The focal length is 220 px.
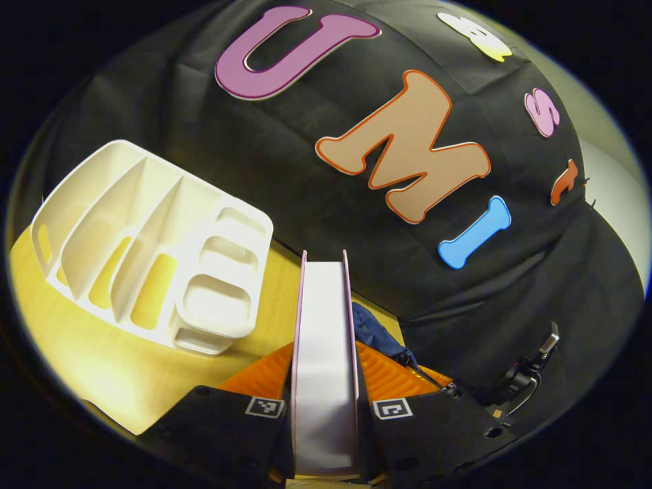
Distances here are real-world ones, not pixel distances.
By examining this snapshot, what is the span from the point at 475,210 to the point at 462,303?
0.46 metres

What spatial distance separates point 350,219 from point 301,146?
22.9 centimetres

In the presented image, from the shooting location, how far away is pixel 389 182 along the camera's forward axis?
0.44m

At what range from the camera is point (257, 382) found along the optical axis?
0.260 ft

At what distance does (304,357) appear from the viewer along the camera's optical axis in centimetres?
10.5

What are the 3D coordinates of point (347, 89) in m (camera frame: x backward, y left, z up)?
(-0.299, -0.037, 0.320)

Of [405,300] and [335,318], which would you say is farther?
[405,300]

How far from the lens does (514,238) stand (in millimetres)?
539

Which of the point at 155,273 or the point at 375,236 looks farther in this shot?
the point at 375,236

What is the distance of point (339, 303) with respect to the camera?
139 millimetres

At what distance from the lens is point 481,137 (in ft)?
1.12

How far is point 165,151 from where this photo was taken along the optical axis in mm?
419

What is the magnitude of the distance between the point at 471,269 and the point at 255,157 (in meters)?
0.78

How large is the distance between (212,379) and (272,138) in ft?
1.66

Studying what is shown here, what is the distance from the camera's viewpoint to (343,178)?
1.420ft

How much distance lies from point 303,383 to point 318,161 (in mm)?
418

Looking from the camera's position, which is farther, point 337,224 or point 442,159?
point 337,224

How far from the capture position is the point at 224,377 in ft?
0.84

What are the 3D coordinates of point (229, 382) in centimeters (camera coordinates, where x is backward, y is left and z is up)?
(-7.5, 4.6, -7.3)

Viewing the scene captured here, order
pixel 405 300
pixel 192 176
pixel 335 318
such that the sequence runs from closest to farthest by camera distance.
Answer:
pixel 335 318
pixel 192 176
pixel 405 300

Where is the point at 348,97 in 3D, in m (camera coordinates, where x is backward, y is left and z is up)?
(-0.310, -0.039, 0.305)

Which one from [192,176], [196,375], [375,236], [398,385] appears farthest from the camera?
[375,236]

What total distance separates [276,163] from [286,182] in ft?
0.17
